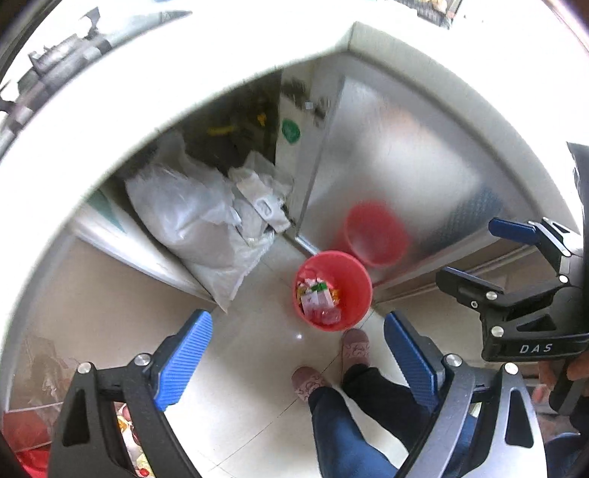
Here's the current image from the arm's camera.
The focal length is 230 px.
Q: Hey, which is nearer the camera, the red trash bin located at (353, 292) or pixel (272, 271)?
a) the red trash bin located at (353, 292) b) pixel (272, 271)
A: a
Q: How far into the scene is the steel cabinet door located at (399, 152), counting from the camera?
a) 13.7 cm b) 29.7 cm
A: b
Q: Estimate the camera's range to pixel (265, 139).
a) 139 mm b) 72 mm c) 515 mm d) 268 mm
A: c
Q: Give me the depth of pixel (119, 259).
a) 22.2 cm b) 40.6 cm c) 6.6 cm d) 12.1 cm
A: a
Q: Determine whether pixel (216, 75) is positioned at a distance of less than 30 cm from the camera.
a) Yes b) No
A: a
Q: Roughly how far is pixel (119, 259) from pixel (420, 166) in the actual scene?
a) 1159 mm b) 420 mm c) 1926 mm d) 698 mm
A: b
